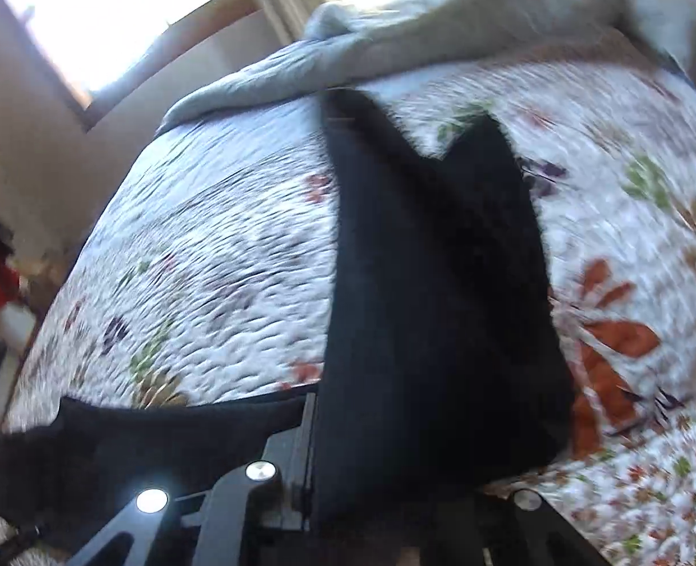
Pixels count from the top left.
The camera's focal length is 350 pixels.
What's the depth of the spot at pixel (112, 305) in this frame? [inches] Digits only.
20.1
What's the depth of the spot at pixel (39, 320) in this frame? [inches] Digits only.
65.5
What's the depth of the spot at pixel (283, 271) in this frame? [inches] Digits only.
14.4
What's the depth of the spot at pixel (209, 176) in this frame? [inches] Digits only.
29.9
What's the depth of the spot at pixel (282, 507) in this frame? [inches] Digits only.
2.6
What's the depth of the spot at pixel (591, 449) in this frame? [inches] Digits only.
6.0
